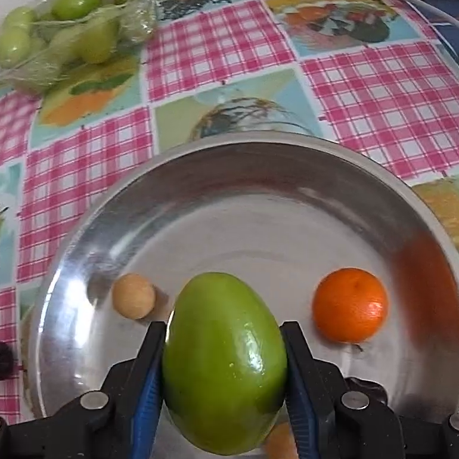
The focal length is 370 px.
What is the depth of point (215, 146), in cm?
20.7
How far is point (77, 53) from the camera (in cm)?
29.8
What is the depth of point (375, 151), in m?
0.219
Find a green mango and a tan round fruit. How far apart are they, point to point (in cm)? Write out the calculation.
Green mango: pixel (224, 362), depth ≈ 8.8 cm
Tan round fruit: pixel (132, 297), depth ≈ 19.8 cm
Offset in the image plane ≈ 5.0 cm
Depth offset = 19.8 - 8.8 = 11.0 cm
Distance = √(offset in the image plane² + depth offset²) = √(5.0² + 11.0²) = 12.1 cm
